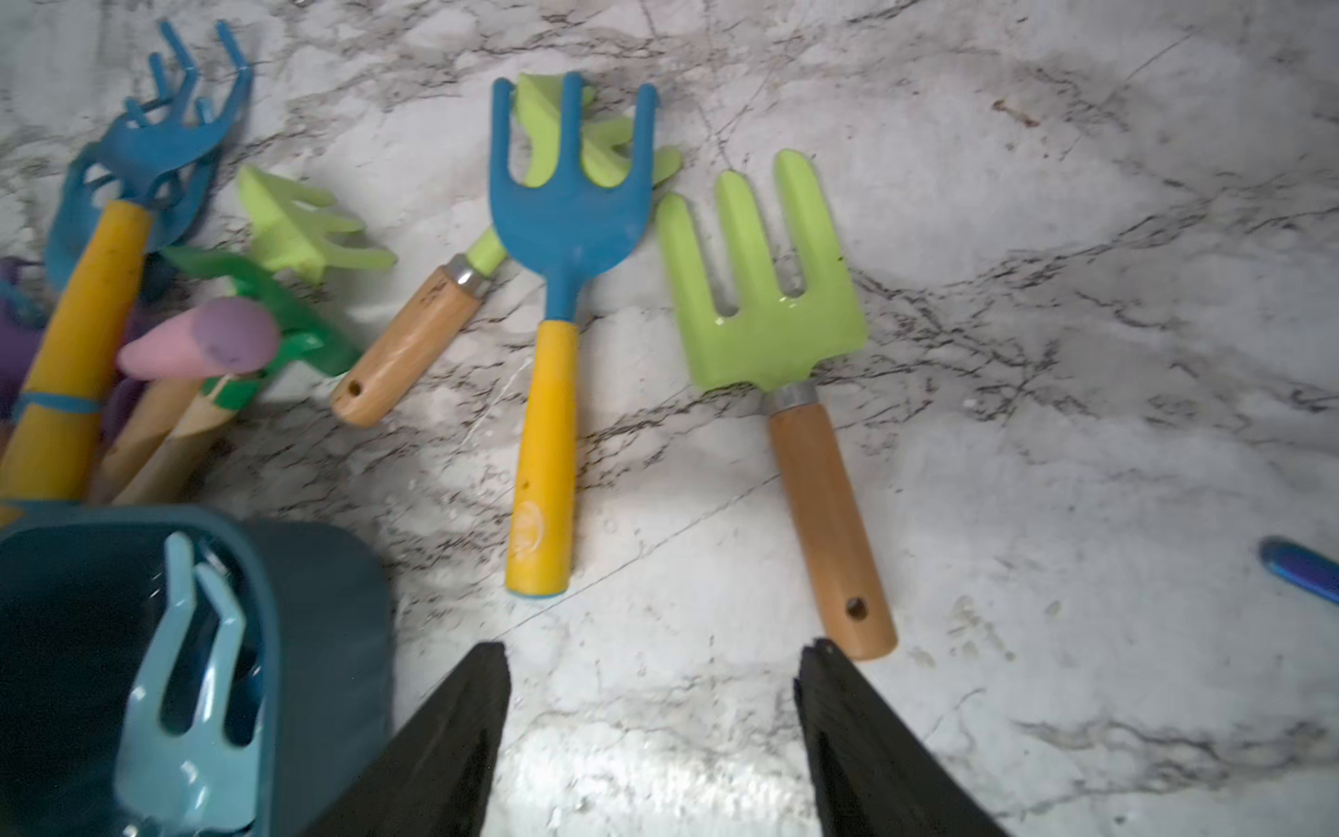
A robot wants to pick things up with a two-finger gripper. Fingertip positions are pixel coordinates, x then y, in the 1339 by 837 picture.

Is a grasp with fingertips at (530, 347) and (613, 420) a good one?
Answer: Yes

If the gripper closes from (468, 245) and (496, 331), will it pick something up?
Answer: Yes

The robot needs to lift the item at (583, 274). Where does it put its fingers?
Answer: [[478, 224], [626, 319]]

